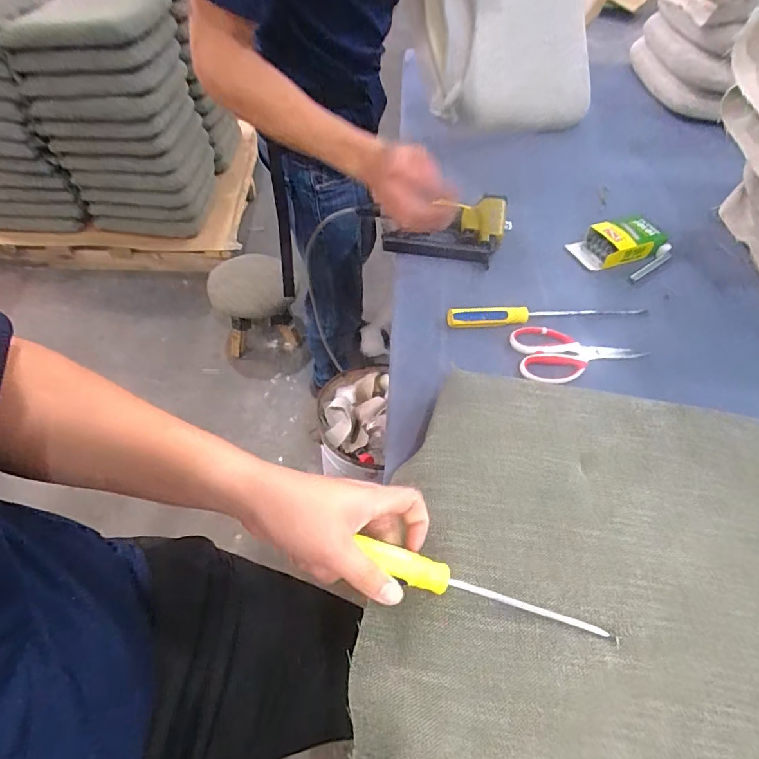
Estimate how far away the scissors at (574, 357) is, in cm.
62.6
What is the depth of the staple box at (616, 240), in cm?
77.6
